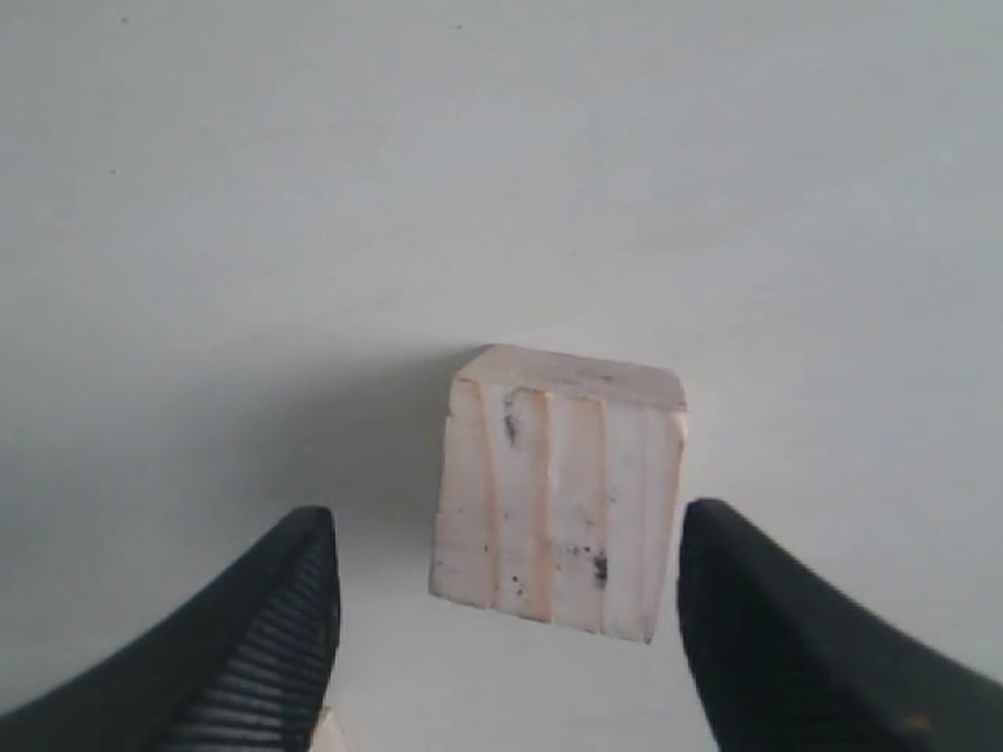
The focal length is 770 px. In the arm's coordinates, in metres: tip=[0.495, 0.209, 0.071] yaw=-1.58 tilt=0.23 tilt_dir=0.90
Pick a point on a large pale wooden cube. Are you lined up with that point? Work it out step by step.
Large pale wooden cube: at (561, 442)
Where the gripper would land: (539, 465)
Offset right in the picture ≈ 0.005 m
Offset up in the picture ≈ 0.005 m
Picture right, in the arm's axes = (cos(yaw), sin(yaw)) = (cos(-1.58), sin(-1.58)) = (-0.009, -1.000)
Picture up, in the arm's axes = (-sin(yaw), cos(yaw)) = (1.000, -0.009)
Move = offset right × picture right + offset up × picture up = 0.005 × (-0.009, -1.000) + 0.005 × (1.000, -0.009) = (0.005, -0.005) m
Goal = tip + move = (0.495, 0.209) + (0.005, -0.005) = (0.500, 0.204) m
Length of the move = √(0.005² + (-0.005)²) = 0.007 m
Lined up (within 0.02 m)? 0.007 < 0.02, so yes
